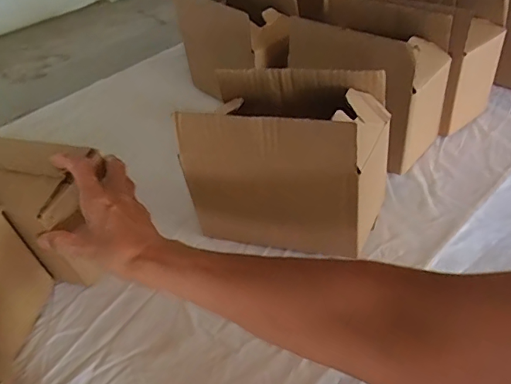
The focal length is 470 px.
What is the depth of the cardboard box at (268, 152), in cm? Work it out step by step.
Endpoints: (178, 160), (387, 160)
Real span ≈ 21.3 cm
Apparent span = 387 − 178 = 209 px
Depth = focal length × real span / apparent span = 470 × 21.3 / 209 = 47.9 cm
